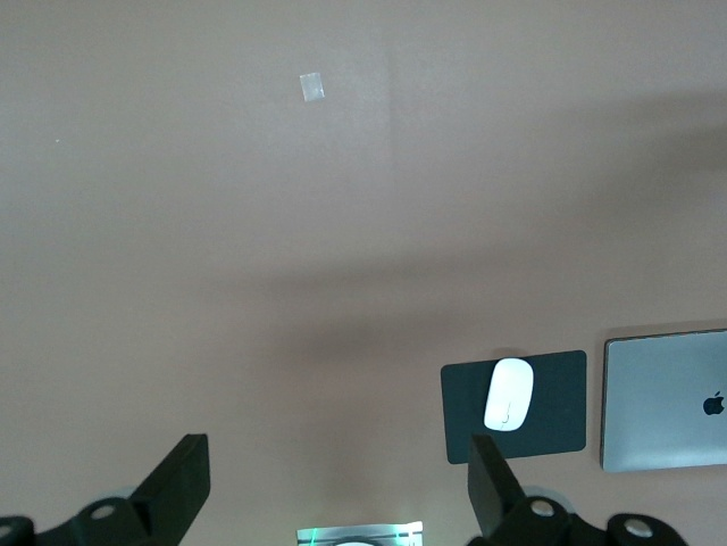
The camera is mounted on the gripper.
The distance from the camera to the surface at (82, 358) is 0.611 m.
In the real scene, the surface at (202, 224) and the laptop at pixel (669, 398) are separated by 0.697 m, point to point.
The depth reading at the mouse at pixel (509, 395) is 0.616 m.
